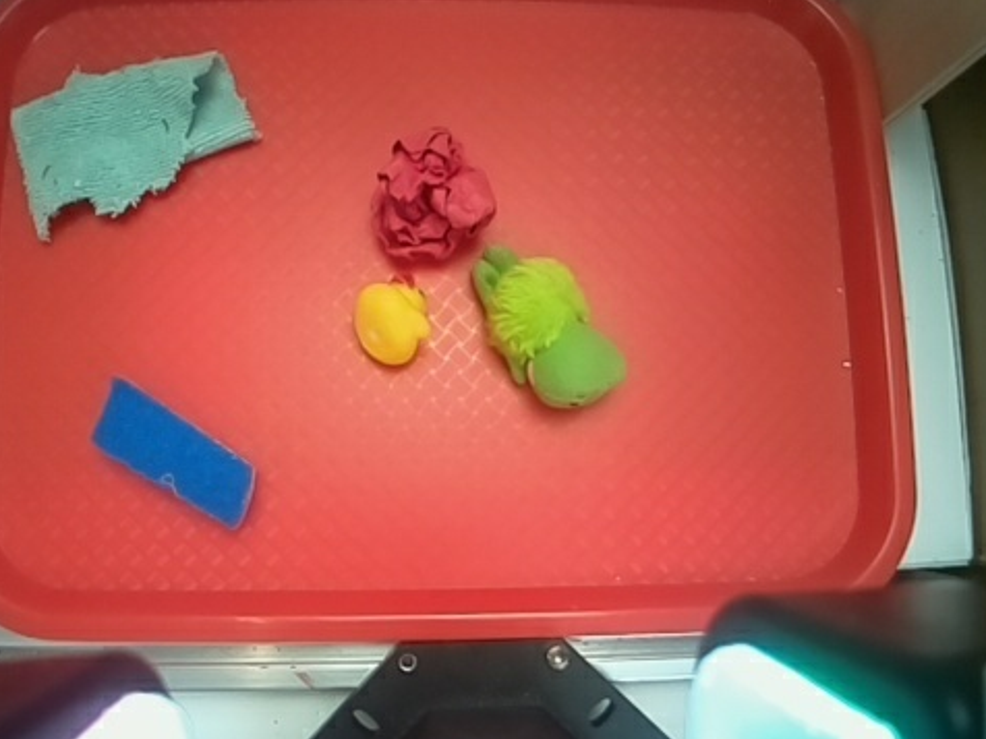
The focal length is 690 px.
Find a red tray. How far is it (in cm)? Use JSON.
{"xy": [444, 603], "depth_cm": 27.6}
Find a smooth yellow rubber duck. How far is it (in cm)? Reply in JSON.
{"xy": [392, 321], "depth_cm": 26.8}
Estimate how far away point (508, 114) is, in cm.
30.0
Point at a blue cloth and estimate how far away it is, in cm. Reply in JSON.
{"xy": [123, 133], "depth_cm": 28.0}
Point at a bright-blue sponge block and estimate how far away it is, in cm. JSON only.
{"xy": [175, 452], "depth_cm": 26.5}
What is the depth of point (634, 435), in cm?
29.3
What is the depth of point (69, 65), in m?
0.289
